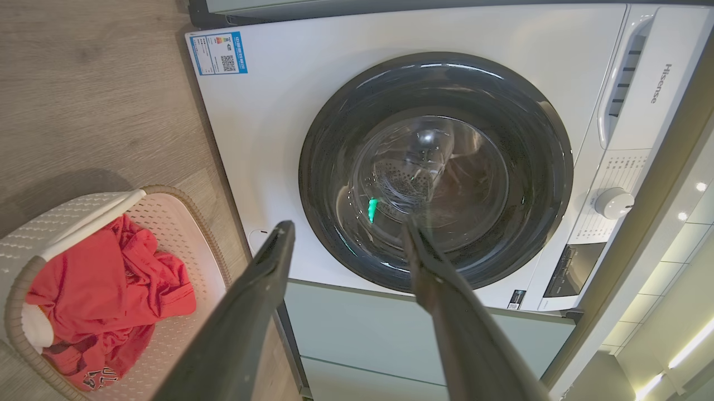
Do you see a laundry basket anywhere? Answer yes or no.
=> Yes
The point at (x=284, y=117) closer than the point at (x=184, y=243)? Answer yes or no.
=> No
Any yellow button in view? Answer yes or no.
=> No
